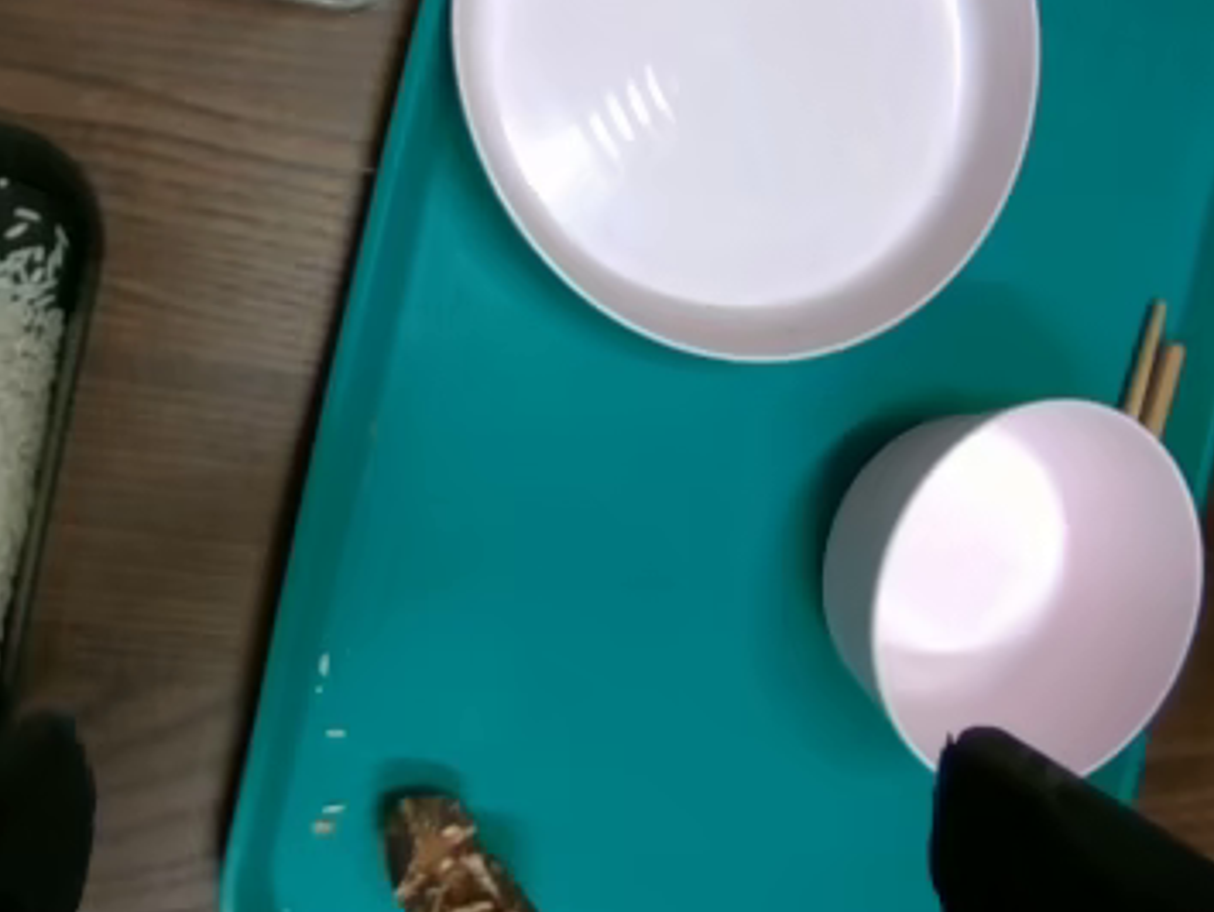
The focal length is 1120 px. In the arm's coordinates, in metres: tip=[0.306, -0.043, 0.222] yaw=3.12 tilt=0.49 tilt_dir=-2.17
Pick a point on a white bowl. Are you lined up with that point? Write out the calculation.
White bowl: at (1013, 543)
Spot straight below the gripper: (288, 456)
Offset right in the image ≈ 0.238 m
Offset up in the image ≈ -0.034 m
Image right, in the arm's axes = (cos(yaw), sin(yaw)) = (cos(3.12), sin(3.12)) = (-1.000, 0.022)
Image up, in the arm's axes = (-sin(yaw), cos(yaw)) = (-0.022, -1.000)
Move = offset right × image right + offset up × image up = 0.238 × (-1.000, 0.022) + (-0.034) × (-0.022, -1.000) = (-0.237, 0.039) m
New position = tip + move = (0.306, -0.043) + (-0.237, 0.039) = (0.069, -0.004) m
Length of the move = √((-0.237)² + 0.039²) = 0.240 m
Lined up (within 0.02 m)? 0.240 ≥ 0.02, so no
